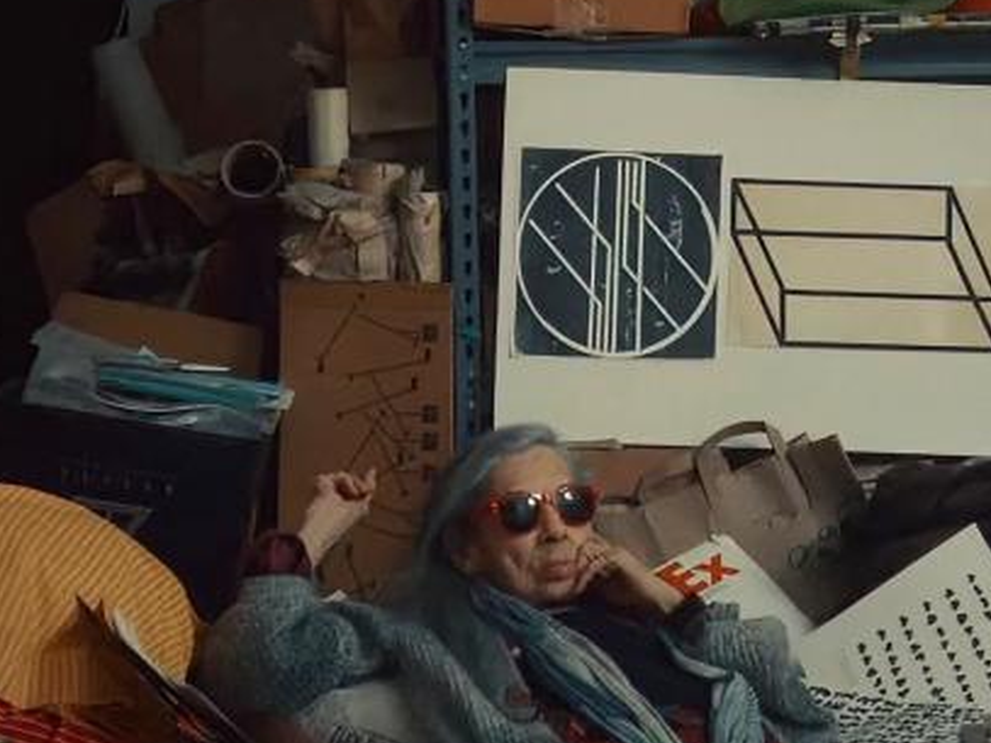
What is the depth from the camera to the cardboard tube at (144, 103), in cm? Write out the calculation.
Opposite edges: (107, 40), (167, 171)
Real span across the view ≈ 27.5 cm
Span in the image = √((167 − 107)² + (171 − 40)²) = 144 px
Focal length ≈ 2080 px
Distance = focal length × real span / span in the image = 2080 × 27.5 / 144 = 397.2 cm
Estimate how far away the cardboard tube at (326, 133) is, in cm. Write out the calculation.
Opposite edges: (328, 85), (330, 171)
Real span across the view ≈ 13.8 cm
Span in the image = √((330 − 328)² + (171 − 85)²) = 86 px
Distance = focal length × real span / span in the image = 2080 × 13.8 / 86 = 333.8 cm
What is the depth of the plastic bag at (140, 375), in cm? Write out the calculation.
Opposite edges: (32, 360), (280, 419)
Real span across the view ≈ 38.0 cm
Span in the image = √((280 − 32)² + (419 − 360)²) = 255 px
Distance = focal length × real span / span in the image = 2080 × 38.0 / 255 = 310.0 cm
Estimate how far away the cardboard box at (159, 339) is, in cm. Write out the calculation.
Opposite edges: (53, 309), (266, 352)
Real span across the view ≈ 34.9 cm
Span in the image = √((266 − 53)² + (352 − 309)²) = 217 px
Distance = focal length × real span / span in the image = 2080 × 34.9 / 217 = 334.5 cm
